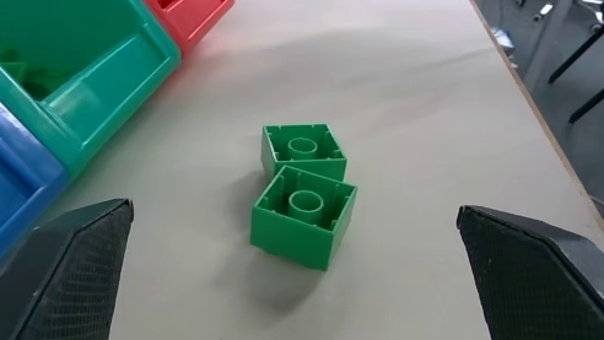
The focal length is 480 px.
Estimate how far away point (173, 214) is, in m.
0.206
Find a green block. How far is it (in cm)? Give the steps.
Position in the image: (302, 214)
Endpoints: (286, 256), (316, 174)
Apparent span = sqrt((316 - 286)^2 + (256 - 174)^2) = 87 px
Real span ≈ 3.5 cm
Distance from the camera = focal length * real span / apparent span = 480 * 3.5 / 87 = 19.3 cm
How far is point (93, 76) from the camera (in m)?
0.210
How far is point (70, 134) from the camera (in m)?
0.183
